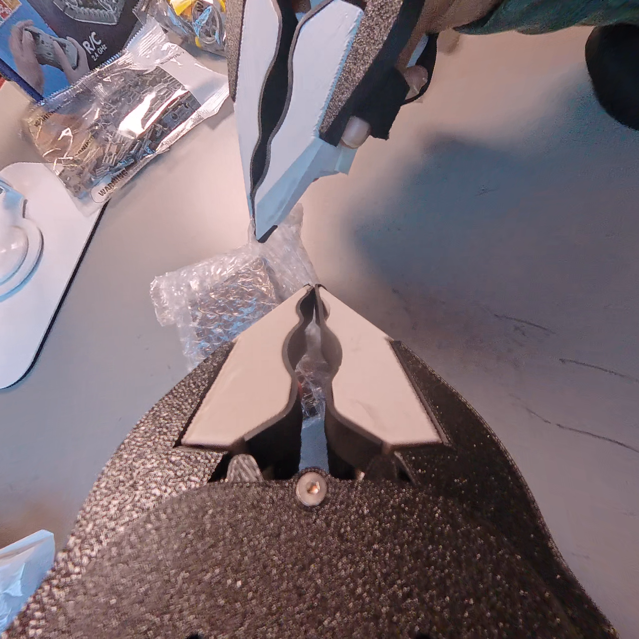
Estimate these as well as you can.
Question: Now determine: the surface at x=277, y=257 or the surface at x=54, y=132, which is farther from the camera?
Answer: the surface at x=54, y=132

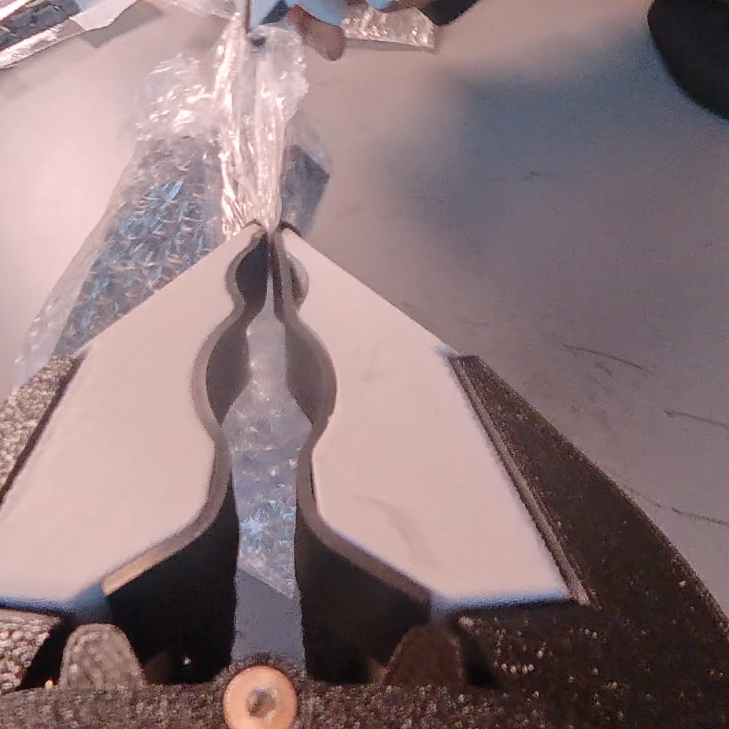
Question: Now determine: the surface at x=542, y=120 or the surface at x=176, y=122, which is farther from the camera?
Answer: the surface at x=542, y=120

